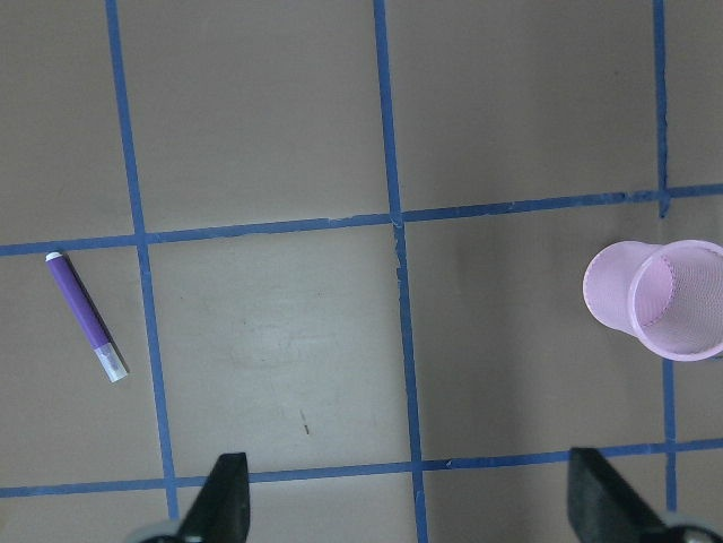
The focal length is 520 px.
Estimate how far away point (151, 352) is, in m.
0.503
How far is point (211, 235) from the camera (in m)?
0.490
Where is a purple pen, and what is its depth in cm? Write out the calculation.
Position in the image: (86, 316)
Edges: (52, 253), (119, 379)
Size in the image = √((119 − 52)² + (379 − 253)²) = 143 px
Physical size ≈ 13.4 cm
Depth = focal length × physical size ÷ size in the image = 520 × 13.4 ÷ 143 = 48.7 cm
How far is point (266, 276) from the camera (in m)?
0.492
